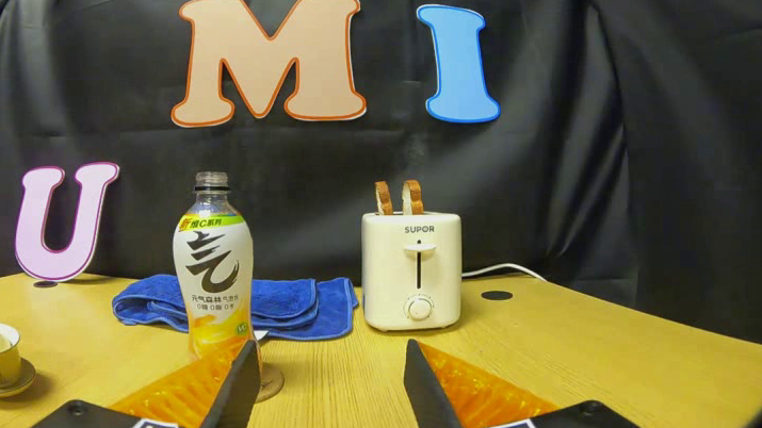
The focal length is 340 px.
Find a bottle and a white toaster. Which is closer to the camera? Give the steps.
Bottle: pixel (213, 242), depth ≈ 21.7 cm
White toaster: pixel (411, 242), depth ≈ 37.5 cm
Comparison: 21.7 < 37.5
Answer: bottle
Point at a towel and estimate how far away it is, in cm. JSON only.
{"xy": [298, 309], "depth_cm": 40.2}
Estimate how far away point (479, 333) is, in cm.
35.8
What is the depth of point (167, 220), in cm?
59.8
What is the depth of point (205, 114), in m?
0.577
